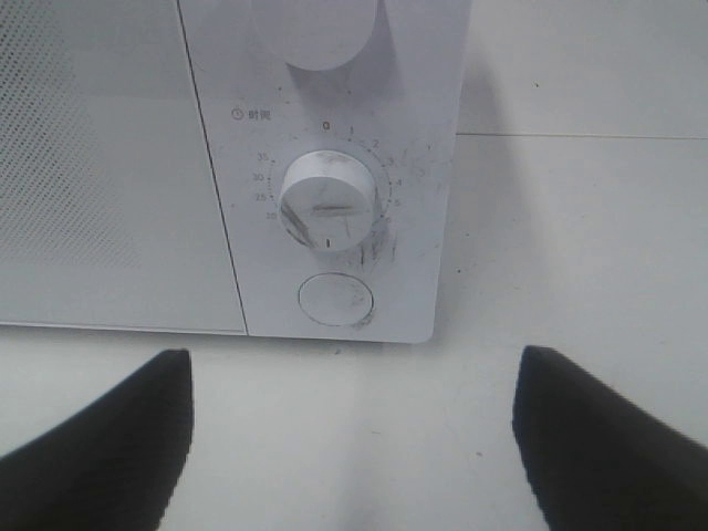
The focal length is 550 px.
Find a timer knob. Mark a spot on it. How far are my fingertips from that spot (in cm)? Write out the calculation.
Where the fingertips would meet: pixel (354, 387), depth ~ 12.0 cm
Timer knob: pixel (328, 196), depth ~ 20.1 cm
Forward = object depth - fingertip depth = 20.1 - 12.0 = 8.1 cm
Right of the fingertips ~ -1.0 cm
Down from the fingertips ~ -4.9 cm
Distance = sqrt(forward**2 + right**2 + down**2) = sqrt(8.1**2 + (-1.0)**2 + (-4.9)**2) = 9.5 cm
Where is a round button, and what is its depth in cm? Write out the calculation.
Position in the image: (335, 299)
Edges: (299, 299), (372, 299)
Size in pixels = 372 - 299 = 73 px
Physical size ~ 3.4 cm
Distance = focal length * physical size / size in pixels = 550 * 3.4 / 73 = 25.6 cm
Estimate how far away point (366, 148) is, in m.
0.21
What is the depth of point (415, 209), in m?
0.22
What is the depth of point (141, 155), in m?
0.22
